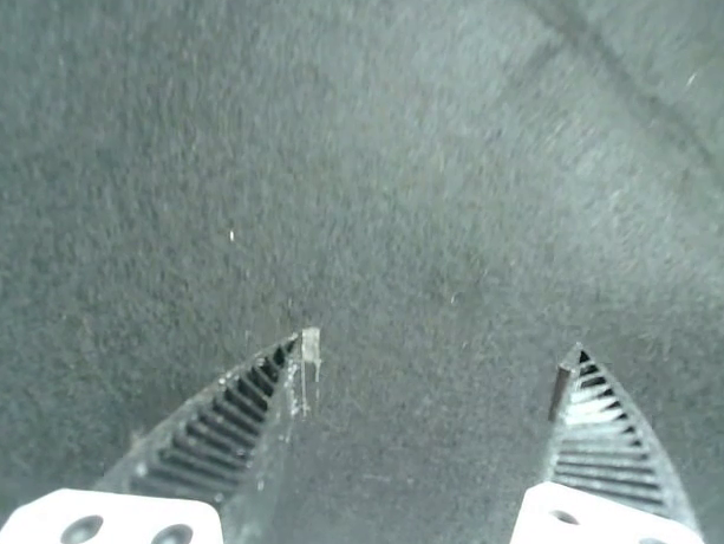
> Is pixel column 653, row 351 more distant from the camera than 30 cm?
no
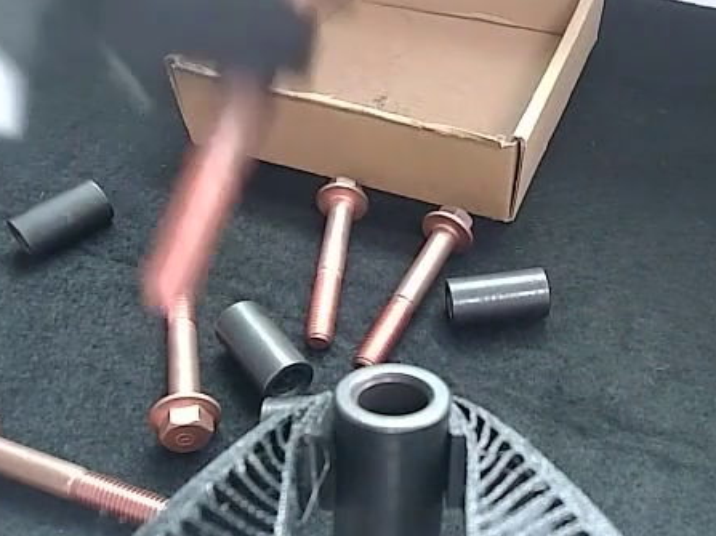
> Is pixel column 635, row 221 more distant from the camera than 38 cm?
no
